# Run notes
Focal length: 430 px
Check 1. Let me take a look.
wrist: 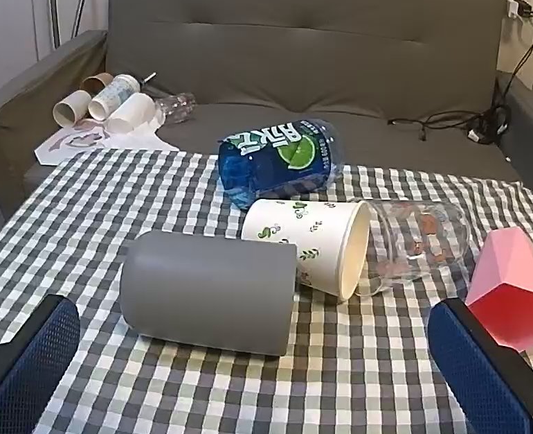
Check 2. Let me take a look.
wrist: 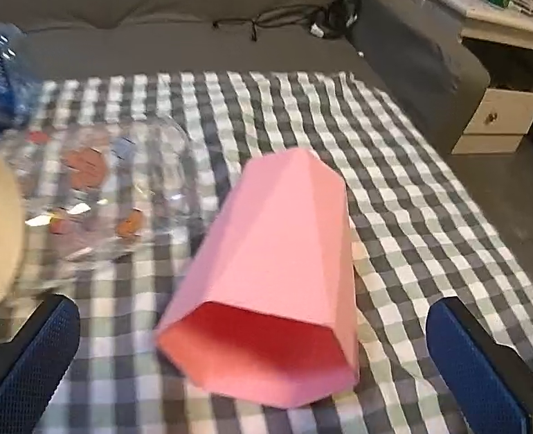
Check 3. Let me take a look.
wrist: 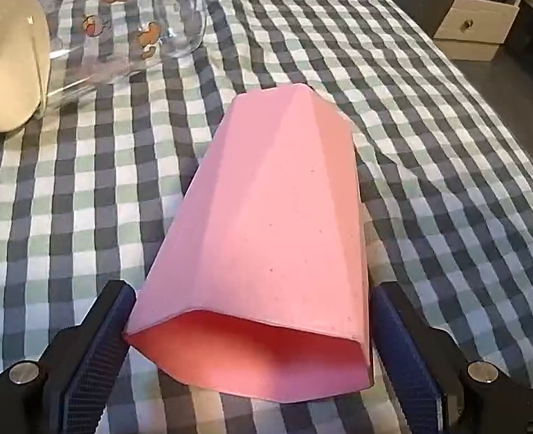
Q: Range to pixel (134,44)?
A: approximately 18.3 centimetres
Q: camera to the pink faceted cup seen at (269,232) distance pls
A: approximately 10.3 centimetres
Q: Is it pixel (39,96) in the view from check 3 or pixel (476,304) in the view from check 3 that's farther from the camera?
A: pixel (39,96) in the view from check 3
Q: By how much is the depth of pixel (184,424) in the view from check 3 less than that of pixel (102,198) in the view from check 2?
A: 3.0 centimetres
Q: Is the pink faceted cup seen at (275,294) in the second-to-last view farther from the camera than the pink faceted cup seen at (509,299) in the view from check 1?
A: no
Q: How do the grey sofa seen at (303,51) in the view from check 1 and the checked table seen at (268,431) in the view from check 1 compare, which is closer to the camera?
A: the checked table
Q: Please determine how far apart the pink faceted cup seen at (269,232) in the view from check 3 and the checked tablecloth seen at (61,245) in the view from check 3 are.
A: approximately 9.7 centimetres
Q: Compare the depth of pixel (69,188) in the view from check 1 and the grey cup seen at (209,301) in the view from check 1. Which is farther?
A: pixel (69,188) in the view from check 1
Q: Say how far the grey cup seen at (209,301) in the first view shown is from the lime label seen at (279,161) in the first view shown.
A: approximately 18.1 centimetres
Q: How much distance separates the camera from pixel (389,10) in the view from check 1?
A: approximately 103.5 centimetres
